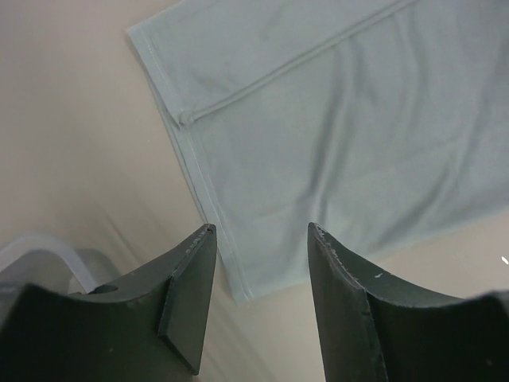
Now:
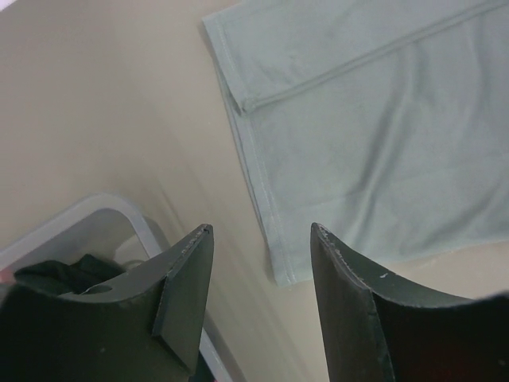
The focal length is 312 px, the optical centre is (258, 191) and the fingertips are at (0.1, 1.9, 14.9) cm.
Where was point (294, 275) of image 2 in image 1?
[251, 291]
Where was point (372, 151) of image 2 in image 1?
[318, 153]
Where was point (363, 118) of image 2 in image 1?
[305, 121]
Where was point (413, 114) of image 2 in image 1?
[356, 112]
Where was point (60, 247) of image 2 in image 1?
out of view
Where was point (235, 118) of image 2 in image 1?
[174, 133]
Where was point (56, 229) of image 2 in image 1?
out of view
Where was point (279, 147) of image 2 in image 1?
[223, 159]
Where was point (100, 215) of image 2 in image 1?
[33, 258]
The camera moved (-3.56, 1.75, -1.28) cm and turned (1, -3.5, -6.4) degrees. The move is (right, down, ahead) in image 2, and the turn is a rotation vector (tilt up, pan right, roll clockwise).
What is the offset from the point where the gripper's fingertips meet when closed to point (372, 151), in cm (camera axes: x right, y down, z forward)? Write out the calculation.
In image 1: (318, 153)
Lens distortion: small
Corrected for the turn = (318, 153) rotated by (-1, 3.5, 6.4) degrees = (341, 166)
Shift in x = 341 - 372 = -31 px
Pixels from centre = 341 - 258 = 83 px
Depth = (focal length * move right - pixels from centre * move ahead) / shift = (312 * (-3.56) - 83 * (-1.28)) / (-31) = (-1110.72 - (-106.24)) / (-31) = -1004.48 / (-31) = 32.4 cm
Right of the camera = (x - centre x) * depth / focal length = (372 - 258) * 32.4 / 312 = 11.8 cm
Down from the camera = (y - centre y) * depth / focal length = (151 - 191) * 32.4 / 312 = -4.2 cm
From the fingertips = (right, down, depth) - fingertips = (11.8, -4.2, 32.4) - (0.1, 1.9, 14.9) = (11.7, -6.1, 17.5) cm
Between the fingers? no
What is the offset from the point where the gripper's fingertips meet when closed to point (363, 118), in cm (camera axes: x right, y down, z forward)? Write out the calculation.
In image 1: (305, 121)
Lens distortion: small
Corrected for the turn = (305, 121) rotated by (-1, 3.5, 6.4) degrees = (332, 133)
Shift in x = 332 - 363 = -31 px
Pixels from centre = 332 - 258 = 74 px
Depth = (focal length * move right - pixels from centre * move ahead) / shift = (312 * (-3.56) - 74 * (-1.28)) / (-31) = (-1110.72 - (-94.72)) / (-31) = -1016 / (-31) = 32.8 cm
Right of the camera = (x - centre x) * depth / focal length = (363 - 258) * 32.8 / 312 = 11.0 cm
Down from the camera = (y - centre y) * depth / focal length = (118 - 191) * 32.8 / 312 = -7.7 cm
From the fingertips = (right, down, depth) - fingertips = (11.0, -7.7, 32.8) - (0.1, 1.9, 14.9) = (10.9, -9.6, 17.9) cm
Between the fingers? no
